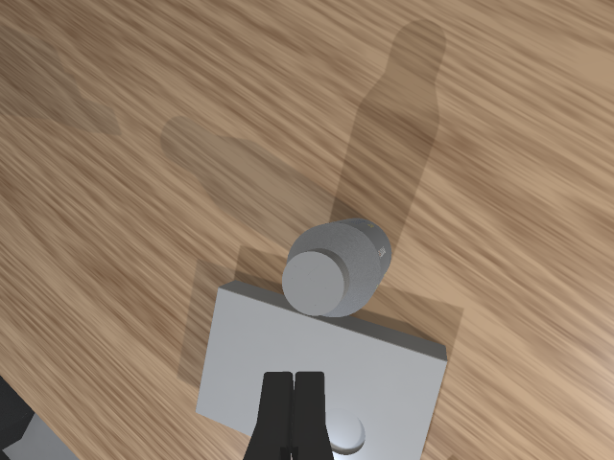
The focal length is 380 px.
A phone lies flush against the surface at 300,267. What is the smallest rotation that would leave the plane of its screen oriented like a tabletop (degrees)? 0 degrees
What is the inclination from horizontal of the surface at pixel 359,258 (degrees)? 60 degrees
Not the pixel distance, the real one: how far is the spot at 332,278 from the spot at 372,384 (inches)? 5 inches
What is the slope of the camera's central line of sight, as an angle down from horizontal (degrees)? 72 degrees
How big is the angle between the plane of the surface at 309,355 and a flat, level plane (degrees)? 0 degrees
